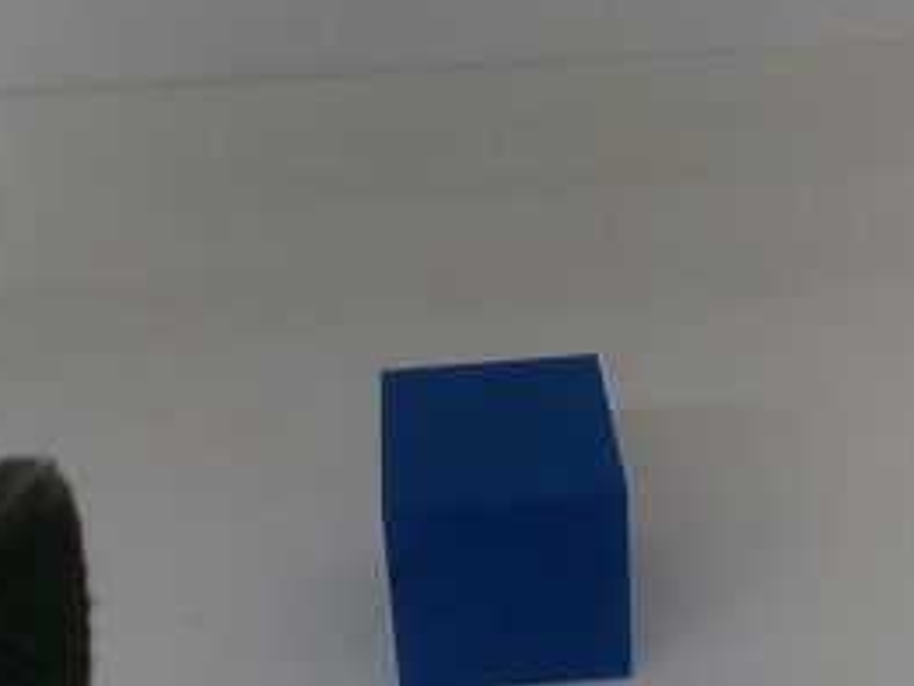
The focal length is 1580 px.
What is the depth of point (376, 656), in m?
0.345
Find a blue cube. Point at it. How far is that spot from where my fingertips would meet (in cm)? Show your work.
Where the fingertips would meet: pixel (557, 578), depth ≈ 11.9 cm
Blue cube: pixel (502, 463), depth ≈ 32.4 cm
Ahead = object depth - fingertip depth = 32.4 - 11.9 = 20.5 cm
Right of the fingertips ≈ 0.1 cm
Down from the fingertips ≈ 3.2 cm
Total distance = √(ahead² + right² + down²) = √(20.5² + 0.1² + 3.2²) = 20.7 cm
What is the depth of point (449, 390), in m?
0.351
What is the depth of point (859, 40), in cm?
65.9
